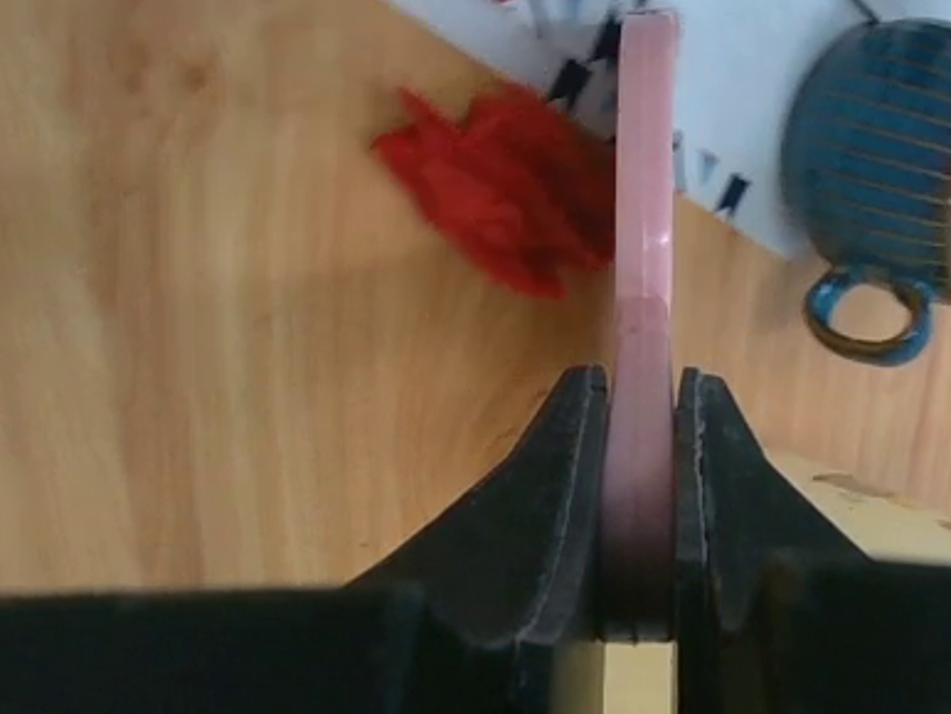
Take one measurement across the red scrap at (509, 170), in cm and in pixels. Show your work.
Physical size ≈ 4.2 cm
Opposite edges: (456, 246), (555, 107)
Size in pixels = √((555 - 456)² + (246 - 107)²) = 171 px
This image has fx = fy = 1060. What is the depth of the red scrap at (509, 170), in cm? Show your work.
Distance from the camera = focal length · physical size / size in pixels = 1060 · 4.2 / 171 = 26.0 cm
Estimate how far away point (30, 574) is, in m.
0.20
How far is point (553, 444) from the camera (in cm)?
10.9
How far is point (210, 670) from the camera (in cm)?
3.3
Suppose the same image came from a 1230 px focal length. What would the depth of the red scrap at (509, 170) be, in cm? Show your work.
Distance from the camera = focal length · physical size / size in pixels = 1230 · 4.2 / 171 = 30.2 cm
